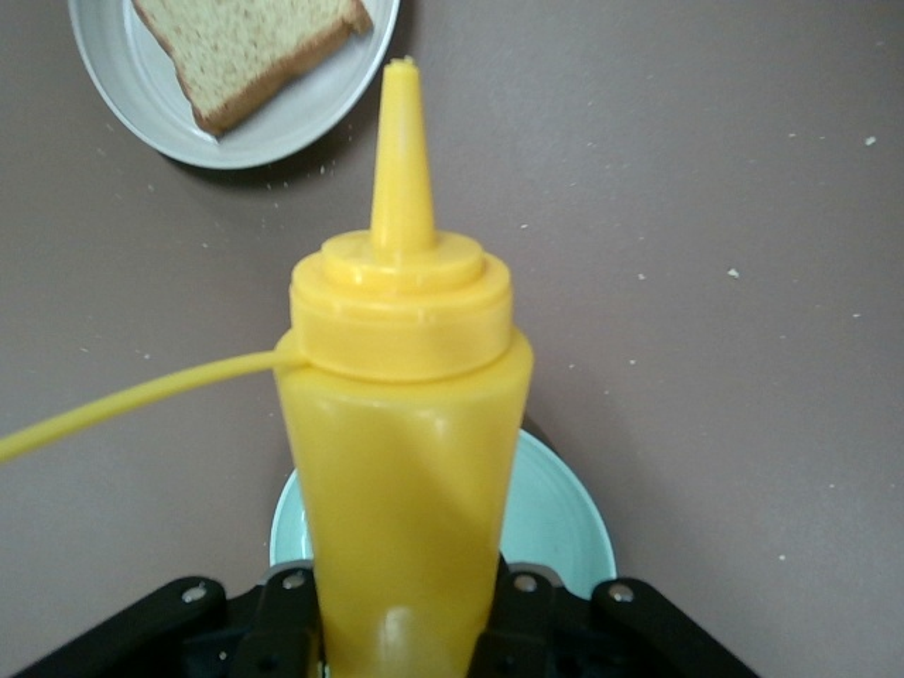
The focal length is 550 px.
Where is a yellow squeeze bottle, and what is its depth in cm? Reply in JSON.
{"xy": [403, 408], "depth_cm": 8.3}
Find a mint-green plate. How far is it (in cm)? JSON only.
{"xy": [554, 528], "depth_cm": 31.1}
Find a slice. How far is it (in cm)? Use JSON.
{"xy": [233, 50], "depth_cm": 30.2}
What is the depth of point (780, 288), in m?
0.281
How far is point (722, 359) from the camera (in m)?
0.289
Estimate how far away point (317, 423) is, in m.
0.086
